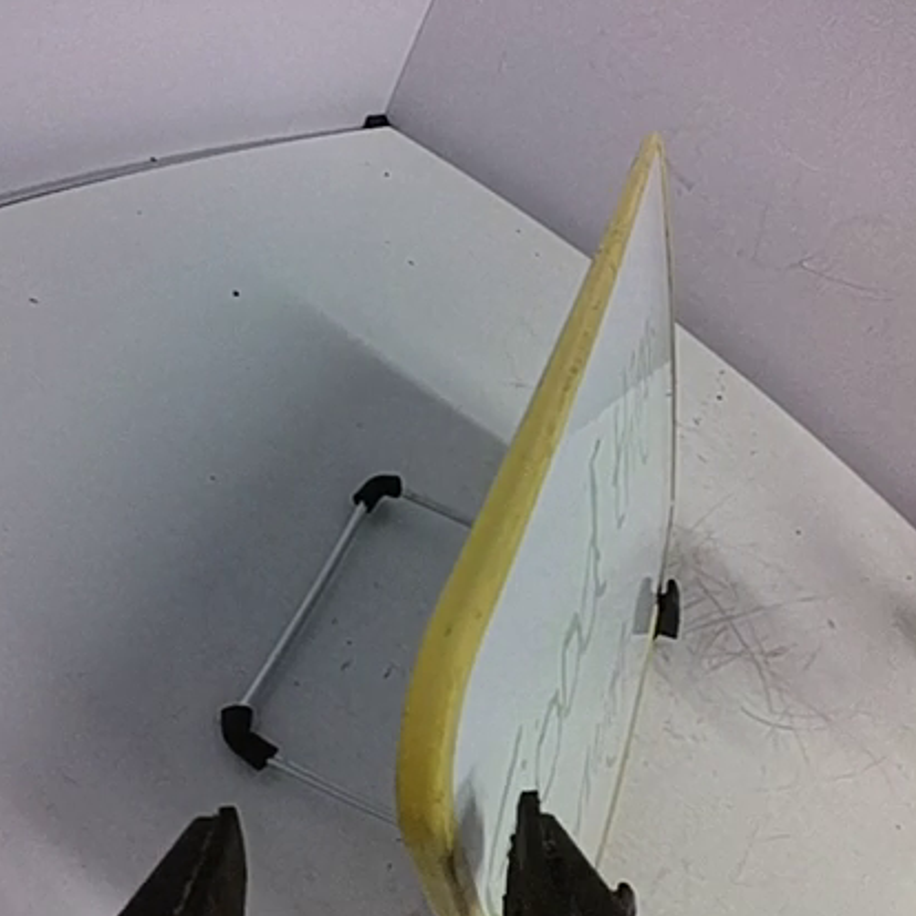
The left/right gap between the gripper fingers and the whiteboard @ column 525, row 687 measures 2.1 centimeters right.
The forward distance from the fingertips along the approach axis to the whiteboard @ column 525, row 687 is 2.0 centimeters.
